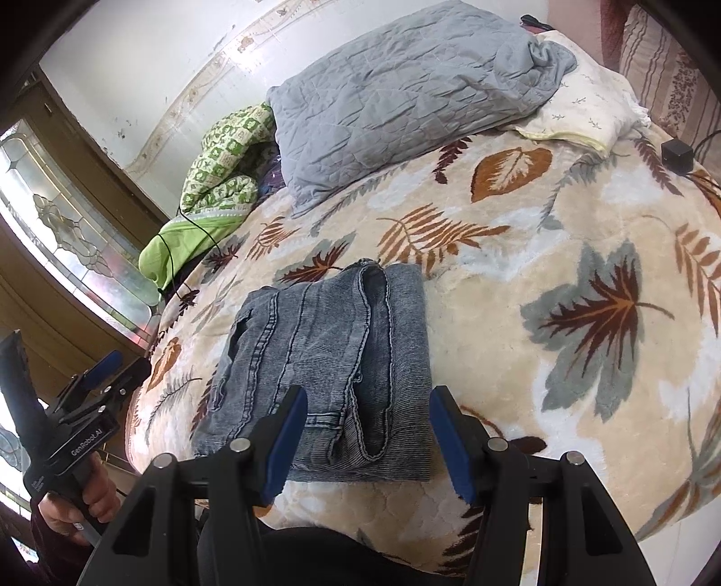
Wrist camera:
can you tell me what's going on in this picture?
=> a folded piece of grey-blue denim clothing lies on a bed with a leaf-patterned blanket, with black and blue gripper jaws in front of it and a hand holding another gripper at the left.
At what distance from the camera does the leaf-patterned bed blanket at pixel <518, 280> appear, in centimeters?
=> The leaf-patterned bed blanket at pixel <518, 280> sits about 21.8 cm away.
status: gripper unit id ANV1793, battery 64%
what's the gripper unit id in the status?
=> ANV1793
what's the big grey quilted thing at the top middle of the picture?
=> a pillow or folded quilt
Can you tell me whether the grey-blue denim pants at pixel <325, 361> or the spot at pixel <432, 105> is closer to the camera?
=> Closer: the grey-blue denim pants at pixel <325, 361>
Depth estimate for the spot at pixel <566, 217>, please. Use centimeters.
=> I'd say 20.6 cm.
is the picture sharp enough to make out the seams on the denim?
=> yes, the seams are clear
